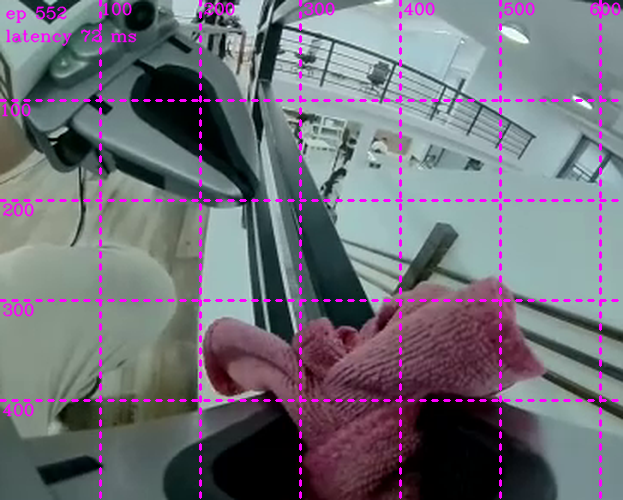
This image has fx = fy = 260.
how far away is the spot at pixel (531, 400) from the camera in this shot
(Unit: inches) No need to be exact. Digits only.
42
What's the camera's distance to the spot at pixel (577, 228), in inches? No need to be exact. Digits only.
38
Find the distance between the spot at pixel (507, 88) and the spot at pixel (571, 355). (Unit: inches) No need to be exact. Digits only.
267
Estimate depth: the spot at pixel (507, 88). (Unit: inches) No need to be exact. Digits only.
184
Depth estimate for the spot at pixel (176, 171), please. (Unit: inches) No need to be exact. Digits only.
5
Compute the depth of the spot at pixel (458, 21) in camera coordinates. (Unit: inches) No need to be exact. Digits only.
143
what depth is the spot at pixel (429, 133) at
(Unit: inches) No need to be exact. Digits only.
202
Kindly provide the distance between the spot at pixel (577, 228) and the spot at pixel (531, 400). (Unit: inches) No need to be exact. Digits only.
42
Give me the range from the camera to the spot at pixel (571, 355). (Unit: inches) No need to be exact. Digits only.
36
